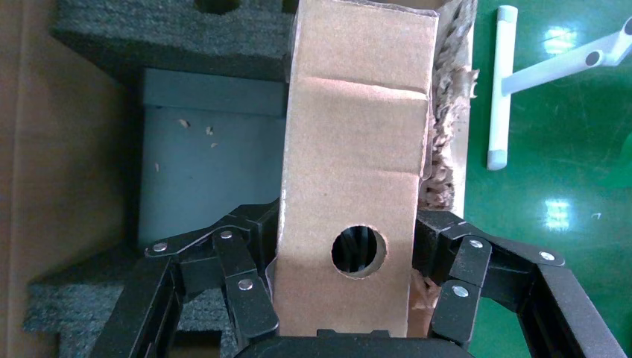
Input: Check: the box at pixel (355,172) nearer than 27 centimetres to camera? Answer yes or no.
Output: Yes.
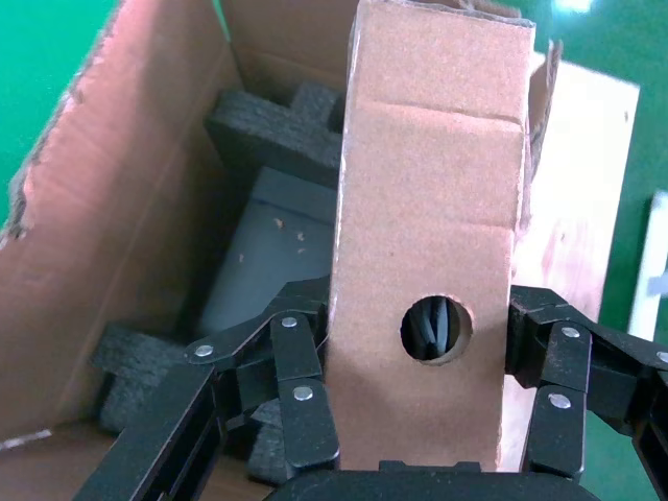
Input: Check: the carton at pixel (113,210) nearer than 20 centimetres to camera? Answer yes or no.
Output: No.
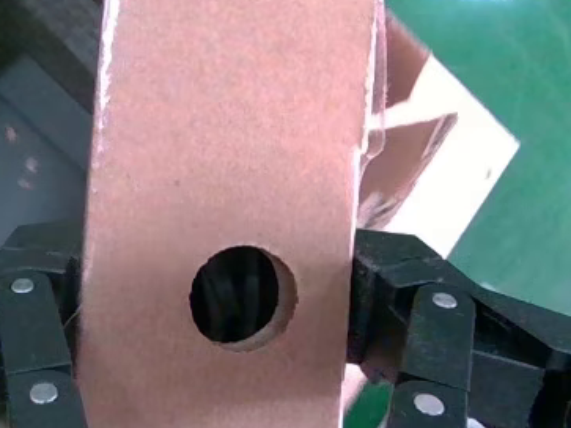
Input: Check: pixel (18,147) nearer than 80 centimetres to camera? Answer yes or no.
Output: Yes.
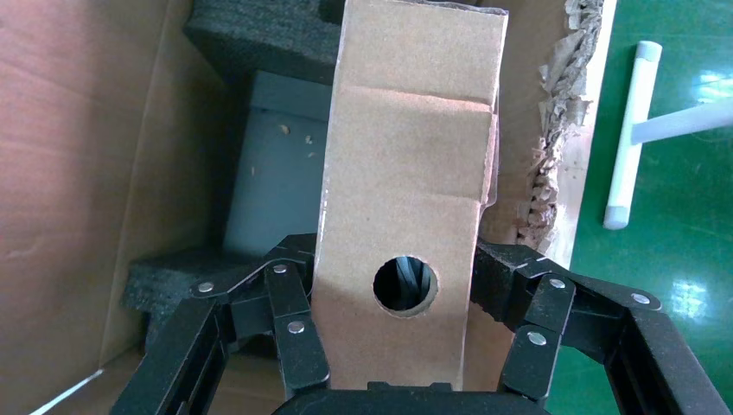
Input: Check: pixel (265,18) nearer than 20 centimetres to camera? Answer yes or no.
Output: No.
